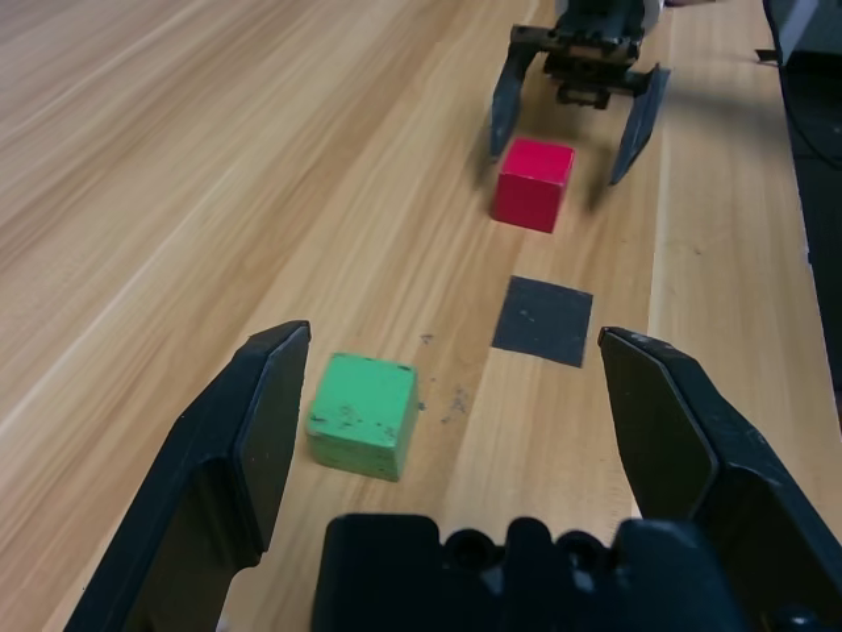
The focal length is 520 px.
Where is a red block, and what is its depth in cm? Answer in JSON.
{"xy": [533, 177], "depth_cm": 31.2}
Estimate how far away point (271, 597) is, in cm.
20.7
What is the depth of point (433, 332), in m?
0.29
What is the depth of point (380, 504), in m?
0.23
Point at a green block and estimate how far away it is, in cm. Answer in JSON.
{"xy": [363, 411], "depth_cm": 21.6}
